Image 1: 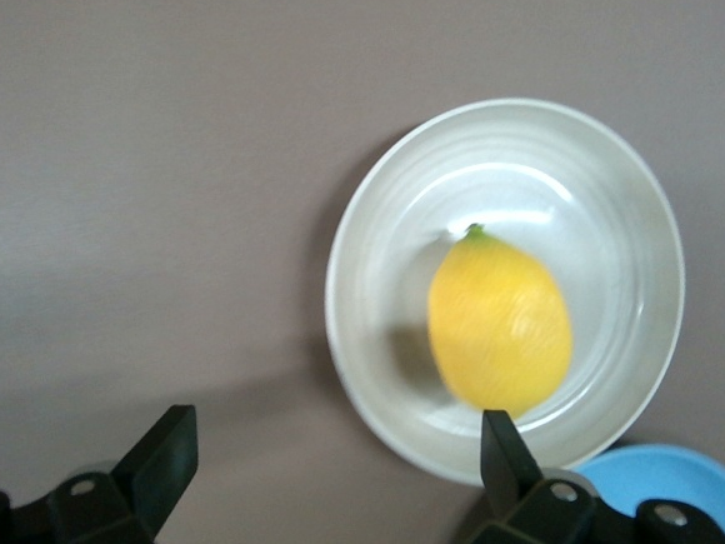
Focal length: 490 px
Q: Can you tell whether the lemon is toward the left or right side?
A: right
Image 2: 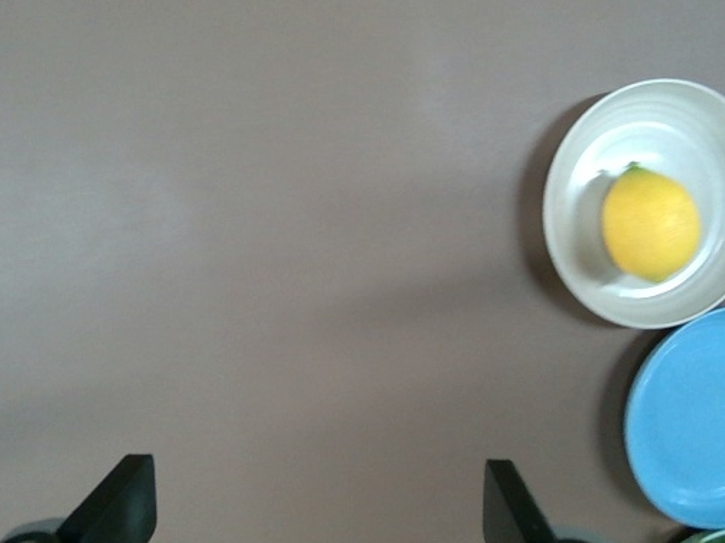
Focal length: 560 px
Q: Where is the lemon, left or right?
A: right
